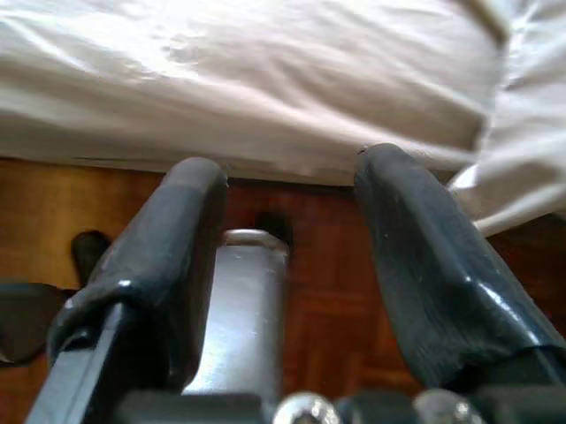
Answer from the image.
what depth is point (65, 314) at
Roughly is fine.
6 centimeters
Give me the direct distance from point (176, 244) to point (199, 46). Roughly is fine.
23 centimeters
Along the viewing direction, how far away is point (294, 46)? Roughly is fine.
26 centimeters
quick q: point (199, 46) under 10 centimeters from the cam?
No
